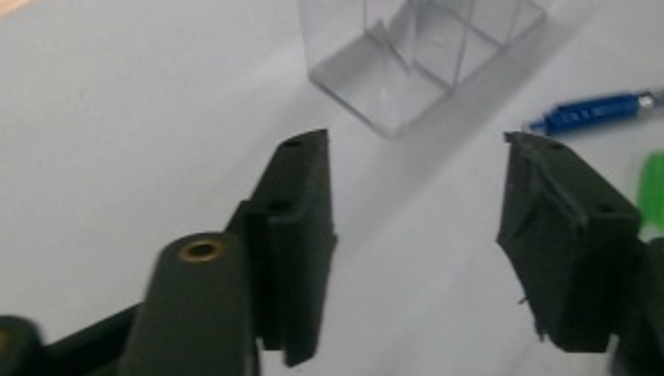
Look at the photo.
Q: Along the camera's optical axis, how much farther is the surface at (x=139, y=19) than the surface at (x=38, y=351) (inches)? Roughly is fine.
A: roughly 8in
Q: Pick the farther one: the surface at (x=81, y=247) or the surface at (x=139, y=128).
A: the surface at (x=139, y=128)
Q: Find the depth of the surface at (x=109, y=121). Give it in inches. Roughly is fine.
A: roughly 9in
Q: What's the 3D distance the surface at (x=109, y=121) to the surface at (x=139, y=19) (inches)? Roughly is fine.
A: roughly 3in
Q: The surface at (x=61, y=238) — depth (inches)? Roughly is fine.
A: roughly 8in
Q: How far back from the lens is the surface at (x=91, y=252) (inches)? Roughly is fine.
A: roughly 8in
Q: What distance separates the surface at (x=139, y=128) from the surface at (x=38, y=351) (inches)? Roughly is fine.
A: roughly 7in
